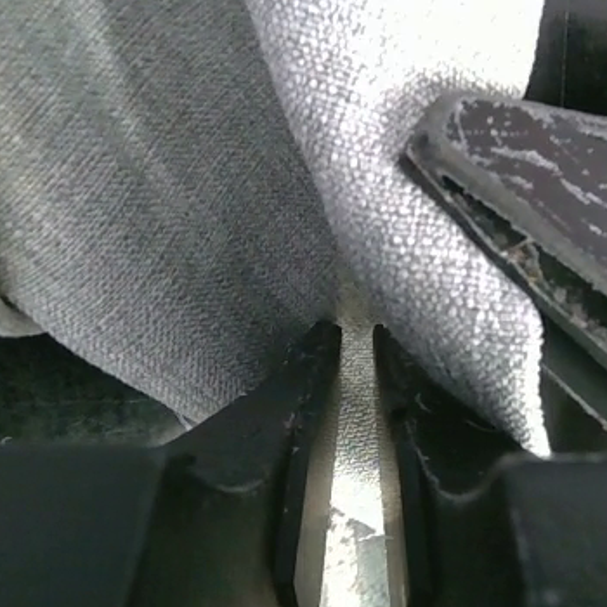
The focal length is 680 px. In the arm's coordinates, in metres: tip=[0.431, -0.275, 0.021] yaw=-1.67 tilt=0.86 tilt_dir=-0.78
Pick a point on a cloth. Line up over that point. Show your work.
Cloth: at (118, 92)
Where the gripper would land: (352, 342)
Gap right in the picture ~ -0.045 m
Gap up in the picture ~ 0.053 m
Picture right, in the arm's axes = (cos(yaw), sin(yaw)) = (cos(-1.67), sin(-1.67)) = (-0.099, -0.995)
Picture up, in the arm's axes = (-sin(yaw), cos(yaw)) = (0.995, -0.099)
Move = gap right * picture right + gap up * picture up = -0.045 * (-0.099, -0.995) + 0.053 * (0.995, -0.099) = (0.057, 0.040) m
Target = tip + move = (0.431, -0.275) + (0.057, 0.040) = (0.488, -0.235) m
Length of the move = sqrt(0.057**2 + 0.040**2) = 0.070 m
Lined up already (within 0.02 m)? 0.070 >= 0.02, so no
